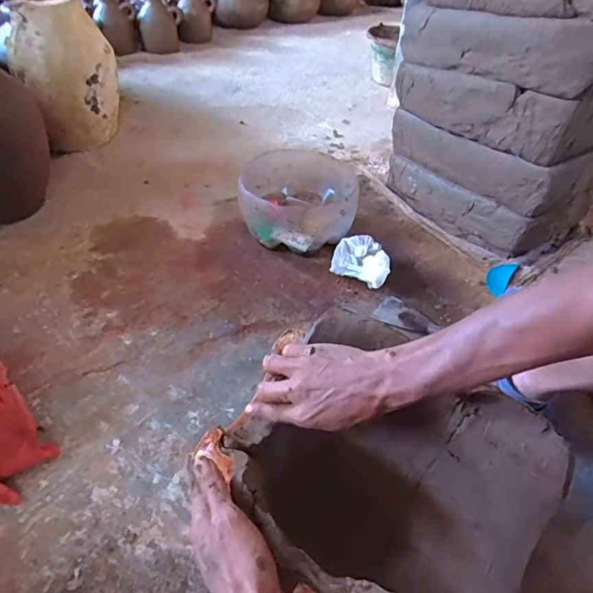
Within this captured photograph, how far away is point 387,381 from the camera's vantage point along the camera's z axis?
434 millimetres

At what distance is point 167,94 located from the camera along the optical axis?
1.570m

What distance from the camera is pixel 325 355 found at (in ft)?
1.549

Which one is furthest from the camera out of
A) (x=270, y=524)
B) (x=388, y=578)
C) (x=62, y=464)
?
(x=62, y=464)

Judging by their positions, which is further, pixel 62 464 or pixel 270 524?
pixel 62 464

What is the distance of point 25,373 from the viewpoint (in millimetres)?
691

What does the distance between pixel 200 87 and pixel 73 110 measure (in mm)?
646

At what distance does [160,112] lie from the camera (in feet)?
4.692

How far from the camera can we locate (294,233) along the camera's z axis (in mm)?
859

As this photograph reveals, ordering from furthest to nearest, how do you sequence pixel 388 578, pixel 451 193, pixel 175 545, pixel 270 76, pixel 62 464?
1. pixel 270 76
2. pixel 451 193
3. pixel 62 464
4. pixel 175 545
5. pixel 388 578

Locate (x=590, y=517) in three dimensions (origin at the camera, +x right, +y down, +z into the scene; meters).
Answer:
(0.366, 0.275, 0.562)

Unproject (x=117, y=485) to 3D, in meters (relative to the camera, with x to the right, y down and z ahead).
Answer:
(-0.228, 0.241, 0.575)

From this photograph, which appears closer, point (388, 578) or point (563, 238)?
point (388, 578)

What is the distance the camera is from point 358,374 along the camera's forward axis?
44.8 centimetres

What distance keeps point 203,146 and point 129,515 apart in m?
1.032

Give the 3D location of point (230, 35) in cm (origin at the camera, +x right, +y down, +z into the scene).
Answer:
(-31.9, -126.0, 217.4)

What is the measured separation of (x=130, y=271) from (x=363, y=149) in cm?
76.8

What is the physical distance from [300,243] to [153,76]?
120.6 centimetres

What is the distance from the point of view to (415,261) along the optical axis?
93.3 centimetres

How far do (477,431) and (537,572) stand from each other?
0.598ft

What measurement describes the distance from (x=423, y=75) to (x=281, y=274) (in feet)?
1.530

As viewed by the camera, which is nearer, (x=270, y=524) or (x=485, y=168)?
(x=270, y=524)

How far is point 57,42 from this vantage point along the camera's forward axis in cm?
102.2
